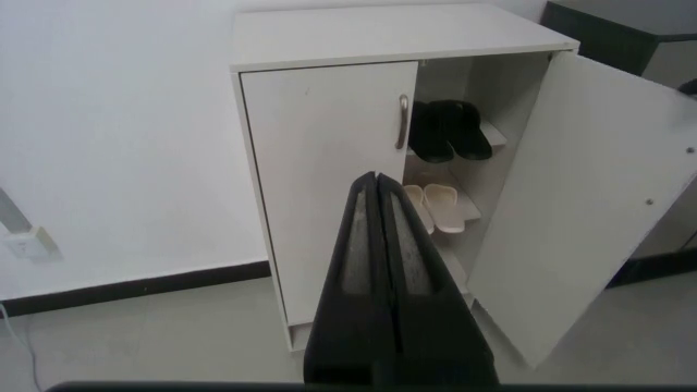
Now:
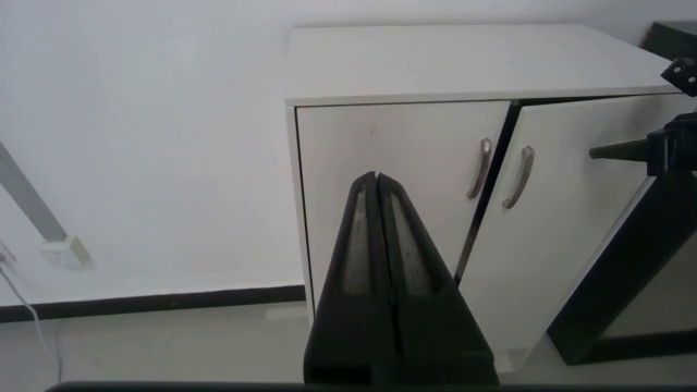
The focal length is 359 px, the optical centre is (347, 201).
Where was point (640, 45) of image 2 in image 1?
[538, 22]
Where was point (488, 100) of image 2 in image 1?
[404, 61]
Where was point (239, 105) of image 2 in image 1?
[194, 87]
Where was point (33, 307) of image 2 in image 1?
[2, 304]
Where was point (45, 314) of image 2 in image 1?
[14, 310]
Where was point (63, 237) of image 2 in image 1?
[28, 228]
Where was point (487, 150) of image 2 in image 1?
[405, 105]
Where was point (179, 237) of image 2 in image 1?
[145, 221]
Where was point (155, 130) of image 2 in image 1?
[115, 115]
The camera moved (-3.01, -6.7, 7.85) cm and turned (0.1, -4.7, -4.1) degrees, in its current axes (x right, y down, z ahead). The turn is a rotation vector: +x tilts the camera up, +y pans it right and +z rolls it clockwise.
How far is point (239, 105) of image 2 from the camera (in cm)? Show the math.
In image 1: (194, 87)
Lens distortion: small
With the camera's turn undone = (194, 87) rotated by (-0.1, 4.7, 4.1) degrees = (236, 82)
Disparity in y = 82 − 105 = -23 px
Pixels from centre = 82 − 201 = -119 px
Depth = (focal length × move down − pixels from centre × move ahead) ÷ disparity = (359 × (-6.7) − (-119) × 7.85) ÷ (-23) = (-2405.3 − (-934.15)) ÷ (-23) = -1471.15 ÷ (-23) = 64.0 cm
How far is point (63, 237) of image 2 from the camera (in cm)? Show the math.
In image 1: (28, 228)
Lens distortion: small
With the camera's turn undone = (28, 228) rotated by (-0.1, 4.7, 4.1) degrees = (76, 206)
Disparity in y = 206 − 237 = -31 px
Pixels from centre = 206 − 201 = 5 px
Depth = (focal length × move down − pixels from centre × move ahead) ÷ disparity = (359 × (-6.7) − 5 × 7.85) ÷ (-31) = (-2405.3 − 39.25) ÷ (-31) = -2444.55 ÷ (-31) = 78.9 cm
